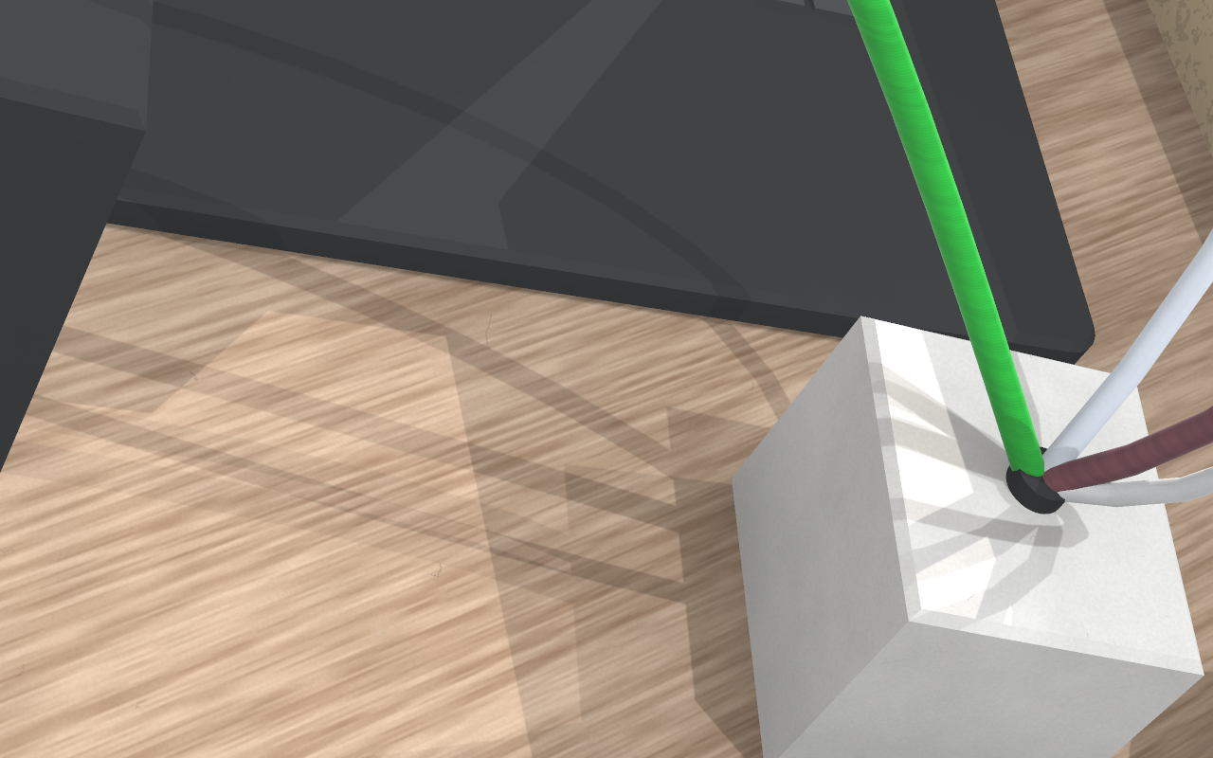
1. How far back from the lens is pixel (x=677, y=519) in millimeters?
580 mm
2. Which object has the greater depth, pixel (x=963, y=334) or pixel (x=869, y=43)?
pixel (x=963, y=334)
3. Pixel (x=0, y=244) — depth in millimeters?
407 mm
